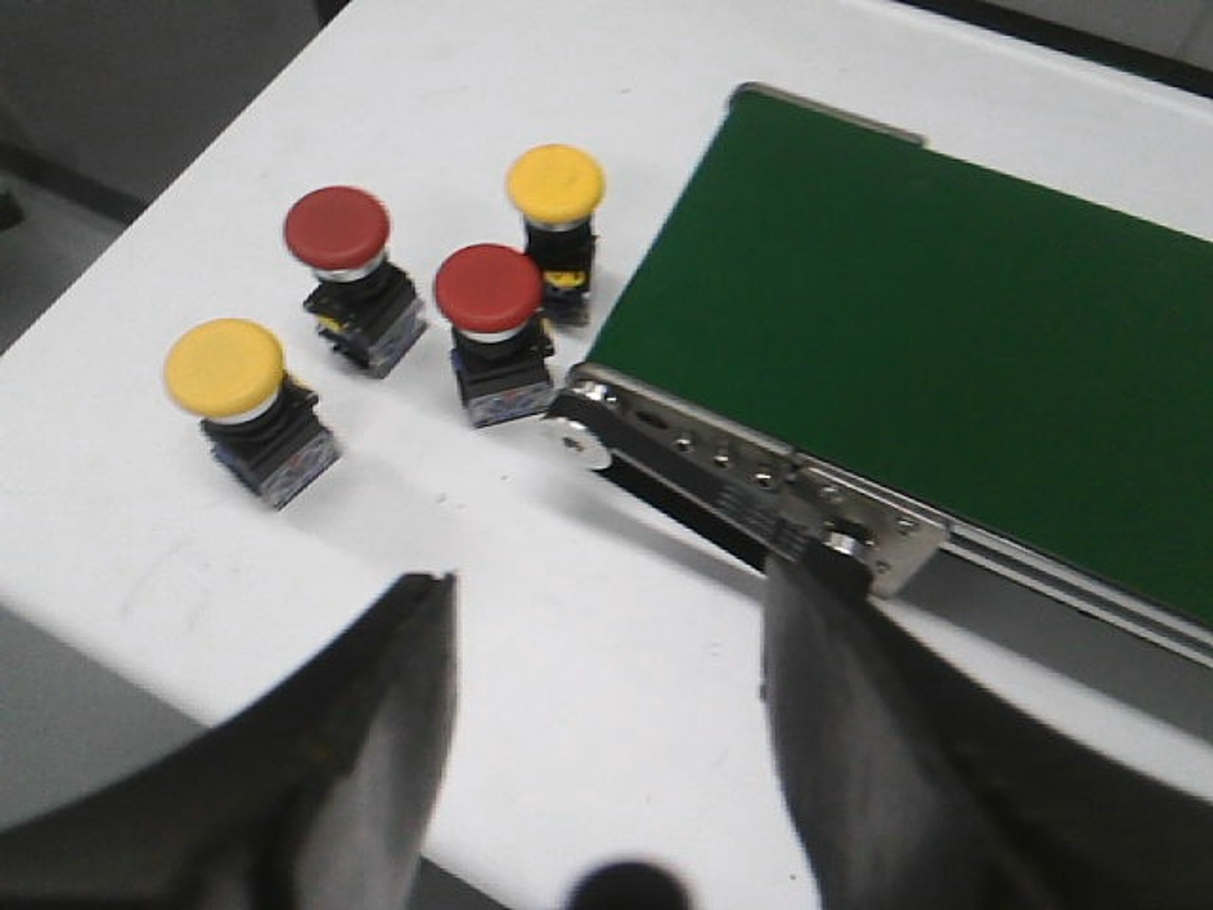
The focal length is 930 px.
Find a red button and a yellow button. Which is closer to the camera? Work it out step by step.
Red button: pixel (338, 226), depth ~ 33.7 cm
Yellow button: pixel (224, 368), depth ~ 30.6 cm
Compare the depths: 30.6 < 33.7
Closer: yellow button
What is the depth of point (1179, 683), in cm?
33.7
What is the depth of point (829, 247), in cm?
34.3
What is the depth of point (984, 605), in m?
0.349
